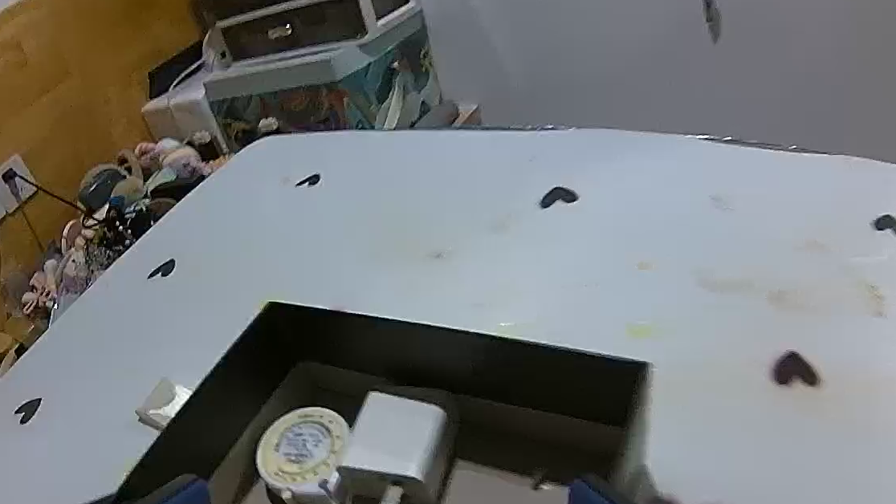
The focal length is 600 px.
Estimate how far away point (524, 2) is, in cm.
94.2
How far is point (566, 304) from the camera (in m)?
0.349
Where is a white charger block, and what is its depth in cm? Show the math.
Pixel: (401, 441)
Endpoints: (387, 496), (408, 399)
Size in the image = √((408 − 387)² + (496 − 399)²) = 99 px
Real size ≈ 4.8 cm
Depth = focal length × real size / size in the image = 600 × 4.8 / 99 = 29.1 cm
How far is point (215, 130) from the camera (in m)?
1.083
